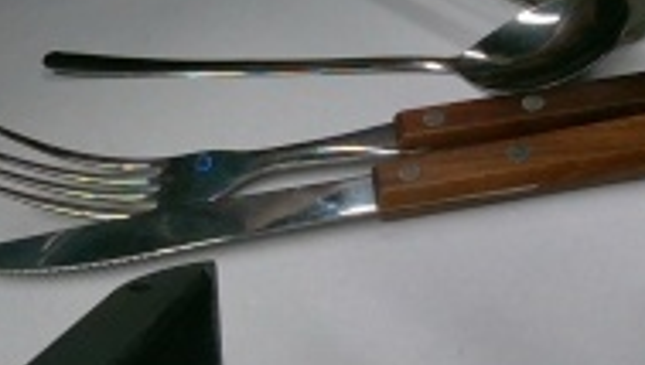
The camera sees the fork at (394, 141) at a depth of 0.20 meters.
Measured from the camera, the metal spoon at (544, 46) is 0.20 meters away.
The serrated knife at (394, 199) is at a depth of 0.18 meters.
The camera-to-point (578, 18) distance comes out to 0.20 meters.
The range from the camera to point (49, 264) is 0.19 meters.
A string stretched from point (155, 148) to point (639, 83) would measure 0.13 meters.
